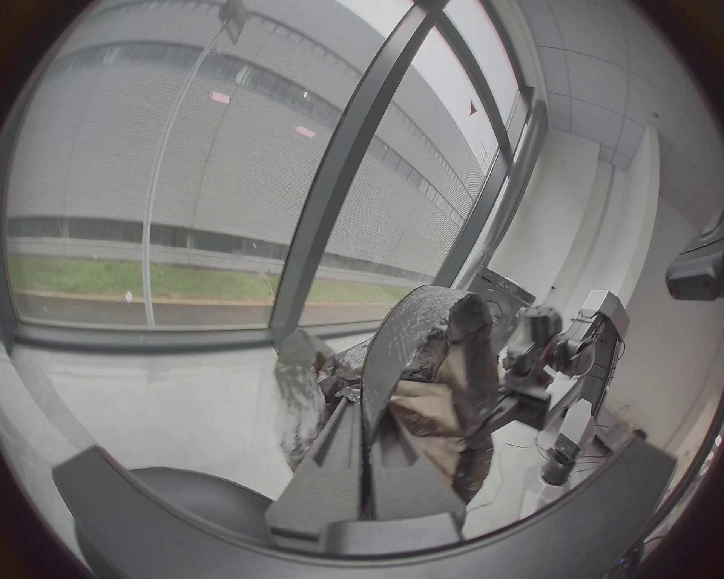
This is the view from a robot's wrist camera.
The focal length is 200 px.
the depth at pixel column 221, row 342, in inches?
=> 29.3 in
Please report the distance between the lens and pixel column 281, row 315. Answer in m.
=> 0.797 m
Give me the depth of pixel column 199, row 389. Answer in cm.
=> 54.8 cm
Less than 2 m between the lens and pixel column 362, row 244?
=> Yes
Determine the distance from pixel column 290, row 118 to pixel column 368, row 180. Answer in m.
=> 0.437 m
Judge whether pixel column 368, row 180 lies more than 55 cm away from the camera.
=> Yes
